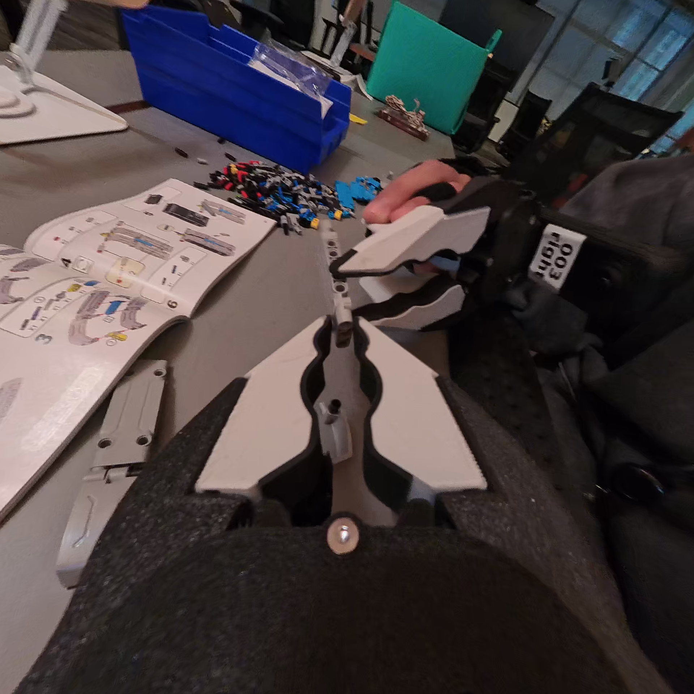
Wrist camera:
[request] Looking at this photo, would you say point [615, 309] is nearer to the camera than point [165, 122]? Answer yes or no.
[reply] yes
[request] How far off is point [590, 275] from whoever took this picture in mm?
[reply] 177 mm
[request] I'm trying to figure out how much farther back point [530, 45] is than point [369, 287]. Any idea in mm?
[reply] 3778 mm
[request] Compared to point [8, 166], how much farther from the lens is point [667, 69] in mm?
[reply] 3968 mm
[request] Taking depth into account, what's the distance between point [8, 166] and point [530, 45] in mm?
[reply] 6113 mm
